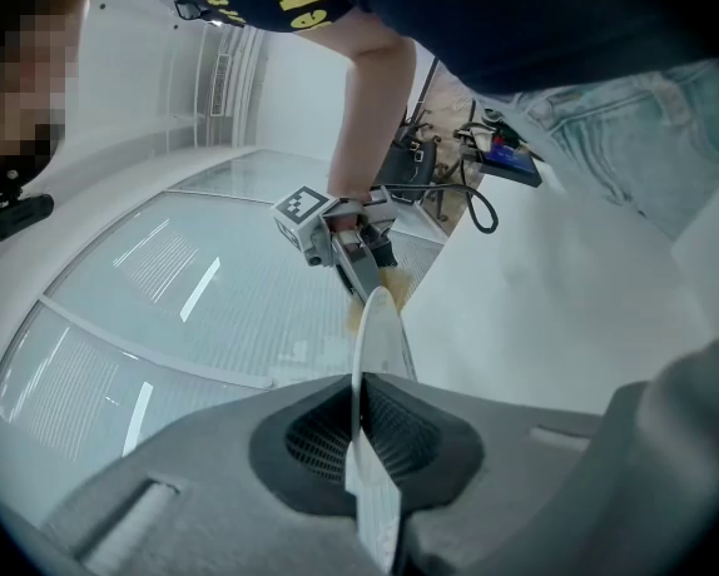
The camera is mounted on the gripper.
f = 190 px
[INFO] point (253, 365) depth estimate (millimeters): 467
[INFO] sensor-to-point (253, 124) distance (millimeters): 2126
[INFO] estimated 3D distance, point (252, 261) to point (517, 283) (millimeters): 902
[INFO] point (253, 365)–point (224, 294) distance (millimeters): 298
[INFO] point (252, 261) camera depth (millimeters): 757
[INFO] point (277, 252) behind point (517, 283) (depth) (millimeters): 559
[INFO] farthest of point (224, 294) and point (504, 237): point (224, 294)
